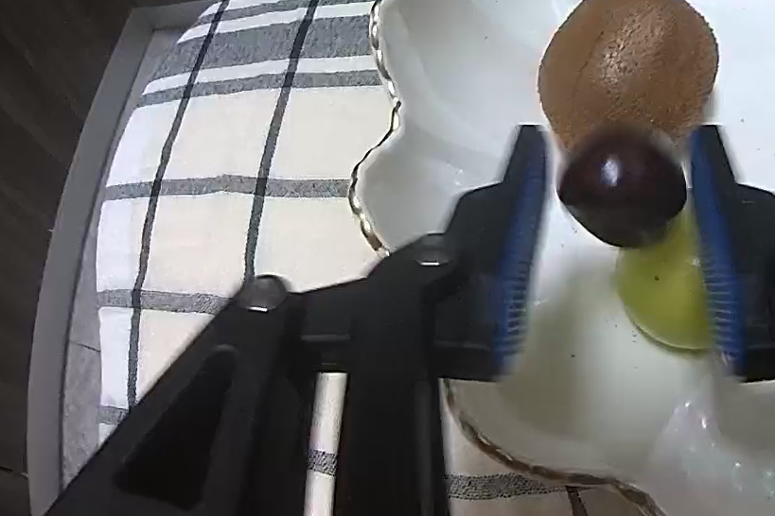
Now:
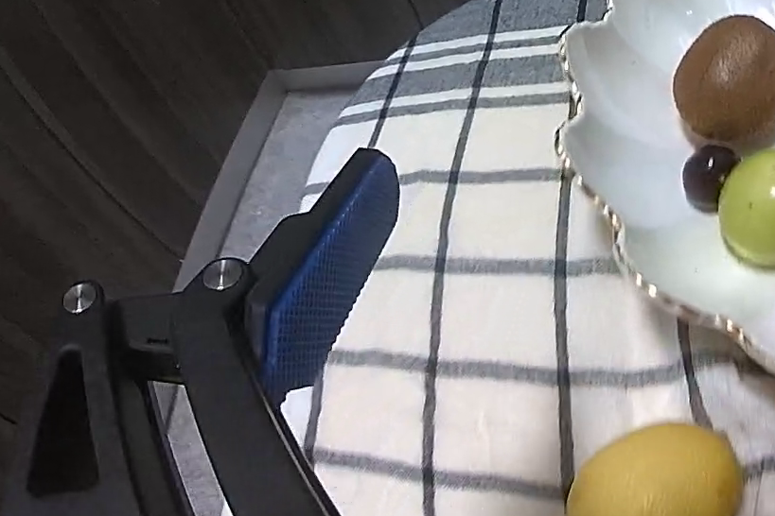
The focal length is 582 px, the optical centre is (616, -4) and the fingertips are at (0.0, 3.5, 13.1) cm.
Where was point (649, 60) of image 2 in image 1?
[509, 33]
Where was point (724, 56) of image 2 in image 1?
[613, 44]
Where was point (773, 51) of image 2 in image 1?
[685, 37]
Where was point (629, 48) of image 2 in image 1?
[480, 17]
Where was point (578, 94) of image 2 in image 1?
[396, 95]
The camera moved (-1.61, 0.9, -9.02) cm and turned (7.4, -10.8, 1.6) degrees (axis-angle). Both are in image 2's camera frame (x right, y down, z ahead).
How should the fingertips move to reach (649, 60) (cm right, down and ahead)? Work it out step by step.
Same point in image 1: (509, 33)
Lens distortion: small
Without the rotation = (509, 33) rotated by (-7.4, 10.8, -1.6) degrees = (621, 110)
Disparity in y = 110 − 60 = 50 px
Pixels from centre = 110 − (-4) = 114 px
Depth = (focal length × move down − pixels from centre × move ahead) ÷ disparity = (582 × 0.9 − 114 × (-9.02)) ÷ 50 = (523.8 − (-1028.28)) ÷ 50 = 1552.08 ÷ 50 = 31.0 cm
Right of the camera = (x − centre x) × depth ÷ focal length = (649 − 616) × 31.0 ÷ 582 = 1.8 cm
Down from the camera = (y − centre y) × depth ÷ focal length = (60 − (-4)) × 31.0 ÷ 582 = 3.4 cm
Offset = (right, down, depth) − fingertips = (1.8, 3.4, 31.0) − (0.0, 3.5, 13.1) = (1.8, -0.1, 17.9) cm
Between the fingers? no
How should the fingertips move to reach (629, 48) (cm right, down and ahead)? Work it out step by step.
Same point in image 1: (480, 17)
Lens distortion: small
Without the rotation = (480, 17) rotated by (-7.4, 10.8, -1.6) degrees = (593, 94)
Disparity in y = 94 − 48 = 46 px
Pixels from centre = 94 − (-4) = 98 px
Depth = (focal length × move down − pixels from centre × move ahead) ÷ disparity = (582 × 0.9 − 98 × (-9.02)) ÷ 46 = (523.8 − (-883.96)) ÷ 46 = 1407.76 ÷ 46 = 30.6 cm
Right of the camera = (x − centre x) × depth ÷ focal length = (629 − 616) × 30.6 ÷ 582 = 0.7 cm
Down from the camera = (y − centre y) × depth ÷ focal length = (48 − (-4)) × 30.6 ÷ 582 = 2.7 cm
Offset = (right, down, depth) − fingertips = (0.7, 2.7, 30.6) − (0.0, 3.5, 13.1) = (0.7, -0.8, 17.5) cm
Between the fingers? no
